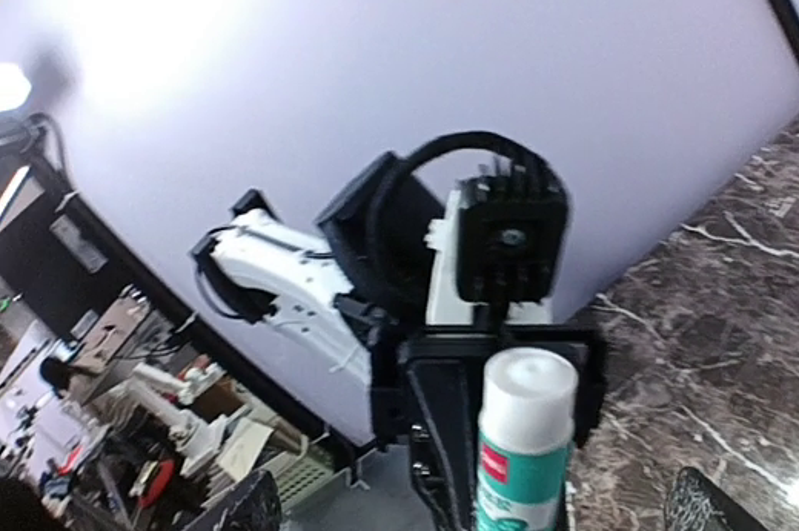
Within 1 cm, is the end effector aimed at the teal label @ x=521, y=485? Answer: No
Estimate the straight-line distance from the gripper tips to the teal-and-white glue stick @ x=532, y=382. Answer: 3.2 cm
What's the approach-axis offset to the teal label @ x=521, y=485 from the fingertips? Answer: 1.8 cm
